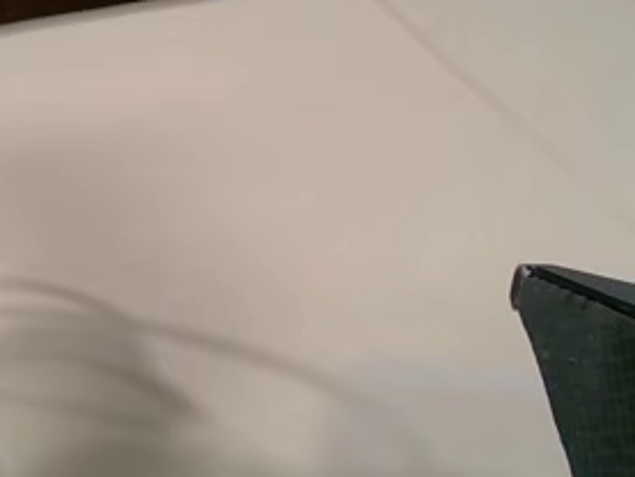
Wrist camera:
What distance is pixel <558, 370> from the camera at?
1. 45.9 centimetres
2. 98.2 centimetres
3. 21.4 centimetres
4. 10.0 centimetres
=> 4.
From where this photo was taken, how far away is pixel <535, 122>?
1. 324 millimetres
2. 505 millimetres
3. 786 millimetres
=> 2.
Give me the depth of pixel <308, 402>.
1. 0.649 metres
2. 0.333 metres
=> 2.
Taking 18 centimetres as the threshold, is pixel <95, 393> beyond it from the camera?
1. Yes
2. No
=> 1.
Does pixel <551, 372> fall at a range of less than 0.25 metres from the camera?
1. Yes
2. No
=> 1.
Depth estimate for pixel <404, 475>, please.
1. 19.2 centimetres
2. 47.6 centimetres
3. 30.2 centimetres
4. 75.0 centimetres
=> 3.
